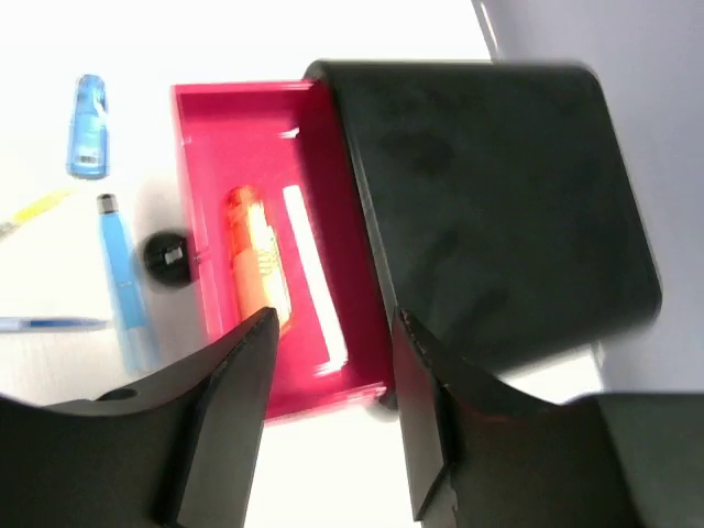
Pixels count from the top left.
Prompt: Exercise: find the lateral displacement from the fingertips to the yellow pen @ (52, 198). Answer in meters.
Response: Maybe 0.222 m to the left.

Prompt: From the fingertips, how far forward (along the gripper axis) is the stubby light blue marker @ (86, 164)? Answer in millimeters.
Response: The stubby light blue marker @ (86, 164): 183 mm.

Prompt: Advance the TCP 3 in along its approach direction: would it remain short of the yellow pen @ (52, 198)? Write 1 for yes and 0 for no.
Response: 1

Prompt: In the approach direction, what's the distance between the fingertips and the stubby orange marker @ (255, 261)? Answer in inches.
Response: 2.6 in or so.

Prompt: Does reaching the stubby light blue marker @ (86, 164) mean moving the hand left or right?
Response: For the stubby light blue marker @ (86, 164), it's left.

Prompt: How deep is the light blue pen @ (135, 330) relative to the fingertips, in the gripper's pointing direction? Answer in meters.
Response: Approximately 0.084 m.

